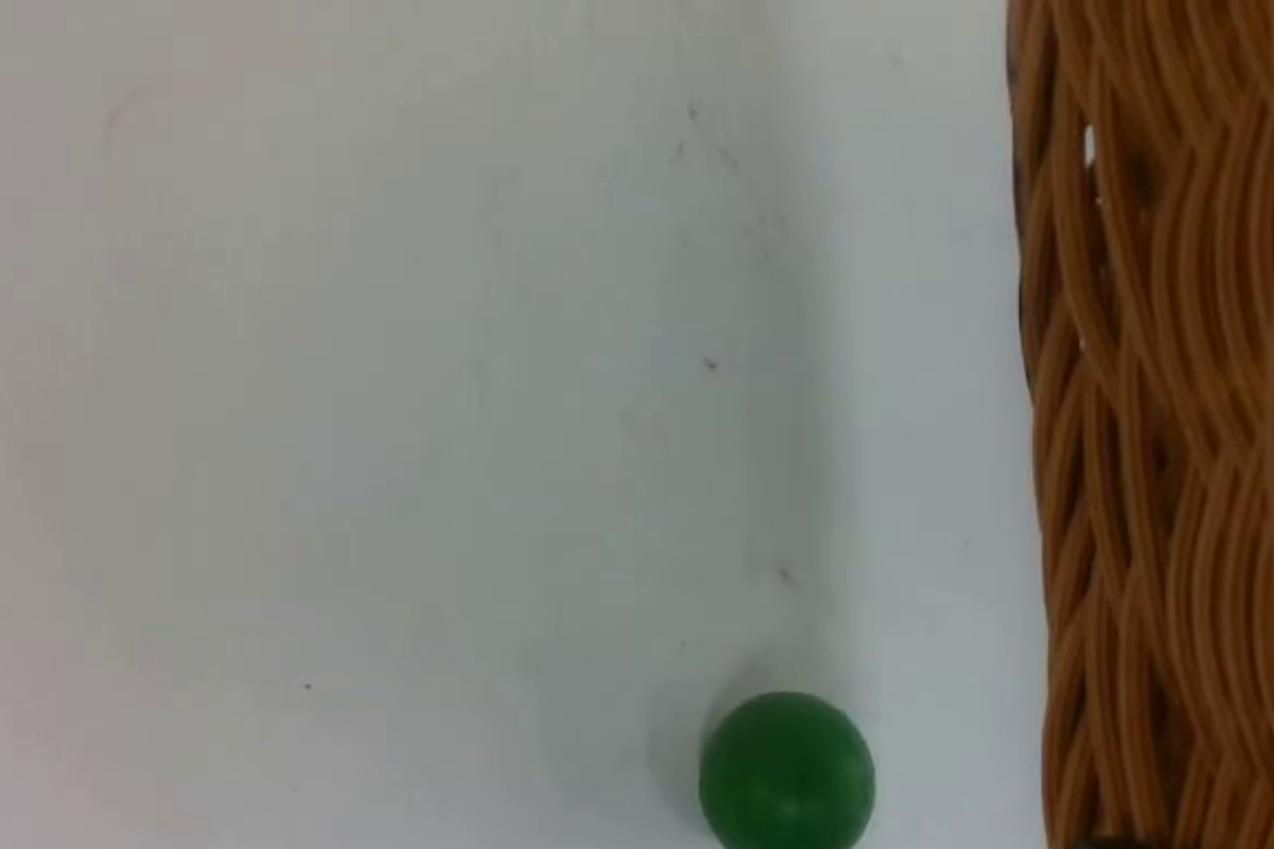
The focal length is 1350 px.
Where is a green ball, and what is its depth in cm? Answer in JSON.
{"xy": [787, 779], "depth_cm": 32.2}
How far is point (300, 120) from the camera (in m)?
0.324
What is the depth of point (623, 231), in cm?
35.7
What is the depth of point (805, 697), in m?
0.345
